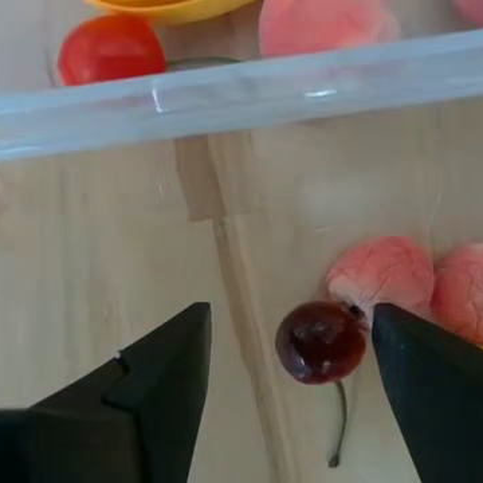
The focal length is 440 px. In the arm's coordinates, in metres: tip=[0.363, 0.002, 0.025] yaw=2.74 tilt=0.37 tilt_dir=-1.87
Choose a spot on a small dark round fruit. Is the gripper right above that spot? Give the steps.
Small dark round fruit: at (321, 344)
Where the gripper would land: (294, 321)
Offset right in the picture ≈ 0.007 m
Offset up in the picture ≈ -0.006 m
Picture right, in the arm's axes = (cos(yaw), sin(yaw)) = (cos(2.74), sin(2.74)) = (-0.920, 0.391)
Picture up, in the arm's axes = (-sin(yaw), cos(yaw)) = (-0.391, -0.920)
Move = offset right × picture right + offset up × picture up = 0.007 × (-0.920, 0.391) + (-0.006) × (-0.391, -0.920) = (-0.004, 0.008) m
Goal = tip + move = (0.363, 0.002) + (-0.004, 0.008) = (0.359, 0.010) m
Distance to move = √((-0.004)² + 0.008²) = 0.009 m
Lined up (within 0.02 m)? 0.009 < 0.02, so yes
